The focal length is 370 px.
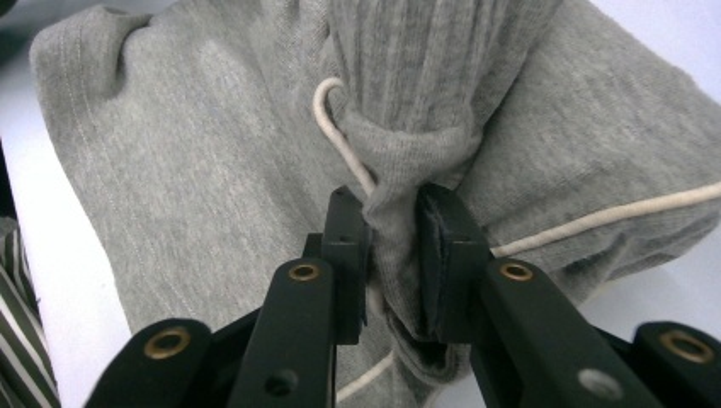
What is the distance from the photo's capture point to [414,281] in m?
0.09

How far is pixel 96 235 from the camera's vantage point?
0.16 metres

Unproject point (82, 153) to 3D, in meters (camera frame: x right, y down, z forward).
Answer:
(-0.125, -0.023, 0.165)

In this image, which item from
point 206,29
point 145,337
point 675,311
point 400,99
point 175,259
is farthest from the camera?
point 206,29

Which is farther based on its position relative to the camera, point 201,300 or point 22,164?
point 22,164

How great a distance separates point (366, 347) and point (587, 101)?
83 mm

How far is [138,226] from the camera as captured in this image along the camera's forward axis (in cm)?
15.2

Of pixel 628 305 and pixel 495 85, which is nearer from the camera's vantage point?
pixel 495 85

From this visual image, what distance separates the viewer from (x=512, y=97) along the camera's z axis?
0.311ft

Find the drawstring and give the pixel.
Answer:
(340, 135)

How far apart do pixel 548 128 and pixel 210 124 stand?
132 mm

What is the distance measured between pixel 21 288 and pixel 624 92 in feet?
1.18

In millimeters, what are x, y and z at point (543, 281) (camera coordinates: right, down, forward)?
(34, 14, 67)

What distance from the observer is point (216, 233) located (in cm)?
14.4

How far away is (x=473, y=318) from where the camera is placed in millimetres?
73

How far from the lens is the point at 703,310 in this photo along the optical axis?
0.361 ft

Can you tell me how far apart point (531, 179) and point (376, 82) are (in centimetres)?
4.4

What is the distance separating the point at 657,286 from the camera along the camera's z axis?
0.11 m
